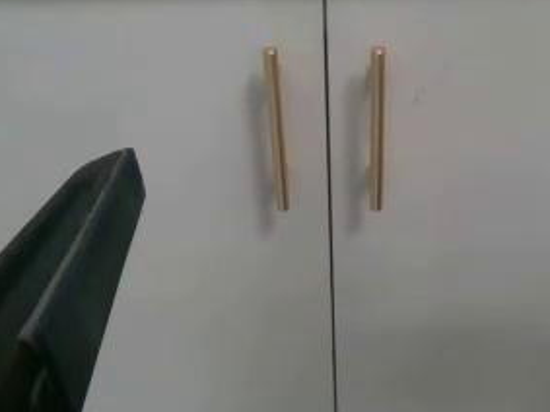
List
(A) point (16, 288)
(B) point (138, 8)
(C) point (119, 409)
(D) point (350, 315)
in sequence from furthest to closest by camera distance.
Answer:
(C) point (119, 409) → (D) point (350, 315) → (B) point (138, 8) → (A) point (16, 288)

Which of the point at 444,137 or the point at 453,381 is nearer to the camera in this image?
the point at 444,137

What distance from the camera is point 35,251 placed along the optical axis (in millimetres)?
98

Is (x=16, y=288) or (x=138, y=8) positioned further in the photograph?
(x=138, y=8)

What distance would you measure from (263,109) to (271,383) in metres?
0.354

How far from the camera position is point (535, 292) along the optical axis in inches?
24.62

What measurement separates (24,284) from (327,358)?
0.639m

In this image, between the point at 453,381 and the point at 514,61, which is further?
the point at 453,381

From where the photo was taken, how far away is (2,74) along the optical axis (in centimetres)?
52.2

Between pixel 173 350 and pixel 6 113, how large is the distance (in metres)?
0.311

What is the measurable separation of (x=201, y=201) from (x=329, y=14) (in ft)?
0.689

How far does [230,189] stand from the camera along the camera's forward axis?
0.575 m

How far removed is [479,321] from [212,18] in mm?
414

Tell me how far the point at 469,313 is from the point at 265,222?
9.53 inches

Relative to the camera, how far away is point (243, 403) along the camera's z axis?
0.758 metres

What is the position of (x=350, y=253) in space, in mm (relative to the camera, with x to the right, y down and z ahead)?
(77, 46, 610)

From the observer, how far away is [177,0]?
0.473m

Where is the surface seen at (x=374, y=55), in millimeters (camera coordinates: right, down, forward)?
(75, -112, 457)

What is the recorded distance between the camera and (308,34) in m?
0.482

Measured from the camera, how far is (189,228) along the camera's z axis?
0.604 m

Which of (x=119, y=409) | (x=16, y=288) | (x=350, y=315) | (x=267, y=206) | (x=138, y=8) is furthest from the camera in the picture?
(x=119, y=409)

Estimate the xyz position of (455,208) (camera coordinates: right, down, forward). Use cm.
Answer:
(17.0, 0.2, 57.0)

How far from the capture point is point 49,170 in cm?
57.6
